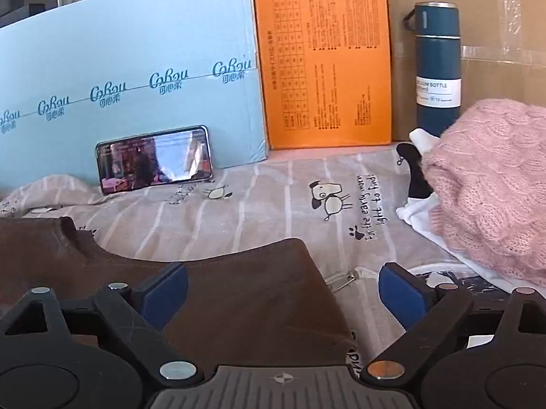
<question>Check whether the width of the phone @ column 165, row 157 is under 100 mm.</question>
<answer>Yes.</answer>
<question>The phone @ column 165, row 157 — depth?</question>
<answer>About 455 mm.</answer>
